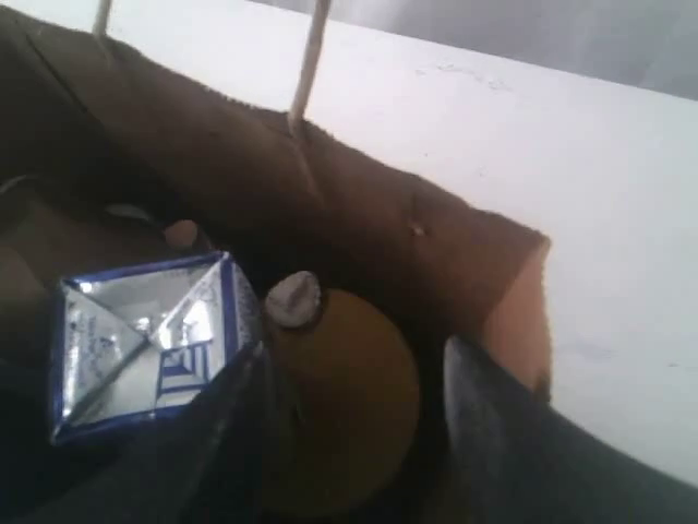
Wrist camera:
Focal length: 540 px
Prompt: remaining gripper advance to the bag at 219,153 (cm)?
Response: It's 8.4 centimetres.

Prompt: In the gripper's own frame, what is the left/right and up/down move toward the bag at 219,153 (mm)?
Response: Move the gripper 45 millimetres left and 36 millimetres up.

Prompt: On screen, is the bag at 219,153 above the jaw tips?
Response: Yes.

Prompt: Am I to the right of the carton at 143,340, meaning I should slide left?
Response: Yes

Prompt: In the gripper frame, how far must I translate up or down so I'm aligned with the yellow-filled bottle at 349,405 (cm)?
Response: Shift 6.0 centimetres down.

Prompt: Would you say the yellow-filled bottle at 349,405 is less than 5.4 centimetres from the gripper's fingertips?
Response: No

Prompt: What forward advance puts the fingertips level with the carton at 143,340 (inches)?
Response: 0.4 inches forward.

